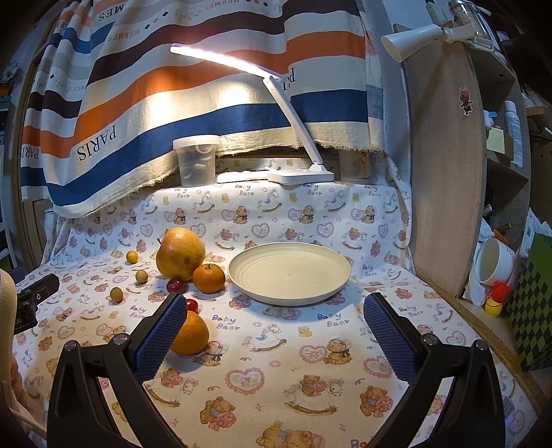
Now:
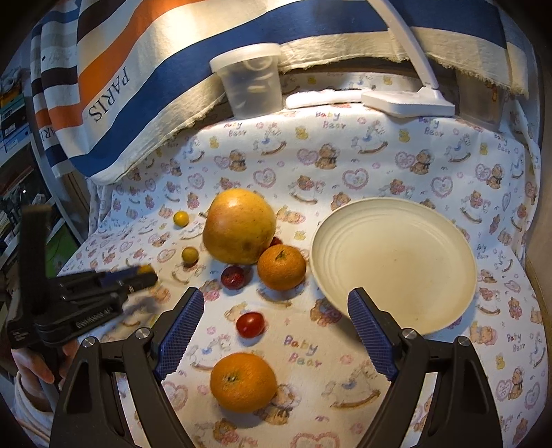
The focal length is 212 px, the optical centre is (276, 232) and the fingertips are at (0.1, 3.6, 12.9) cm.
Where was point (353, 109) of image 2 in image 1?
[260, 183]
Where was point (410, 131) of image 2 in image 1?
[297, 194]
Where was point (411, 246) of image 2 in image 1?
[301, 267]
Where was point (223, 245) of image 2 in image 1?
[172, 258]
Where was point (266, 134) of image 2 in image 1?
[202, 198]
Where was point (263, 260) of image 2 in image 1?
[197, 270]
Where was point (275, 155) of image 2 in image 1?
[206, 213]
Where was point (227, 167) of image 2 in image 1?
[172, 221]
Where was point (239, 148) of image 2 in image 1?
[183, 206]
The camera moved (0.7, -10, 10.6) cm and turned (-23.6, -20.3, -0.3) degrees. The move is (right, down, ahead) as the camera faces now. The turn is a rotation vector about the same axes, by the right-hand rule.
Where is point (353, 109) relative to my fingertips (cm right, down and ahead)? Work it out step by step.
Match in image 1: (260, 183)
Lens distortion: too large to triangulate
Estimated depth ~ 22.6 cm
Right of the camera ~ 9.9 cm
Down from the camera ~ -15.9 cm
From the fingertips = (right, down, depth) - fingertips = (9.9, -15.9, 22.6) - (0.1, 3.6, 12.9) = (9.8, -19.5, 9.7) cm
Between the fingers? no
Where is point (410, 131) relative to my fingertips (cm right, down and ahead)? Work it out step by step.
Match in image 1: (297, 194)
Lens distortion: too large to triangulate
Estimated depth ~ 20.0 cm
Right of the camera ~ 16.5 cm
Down from the camera ~ -12.4 cm
From the fingertips = (right, down, depth) - fingertips = (16.5, -12.4, 20.0) - (0.1, 3.6, 12.9) = (16.4, -16.0, 7.1) cm
Between the fingers? no
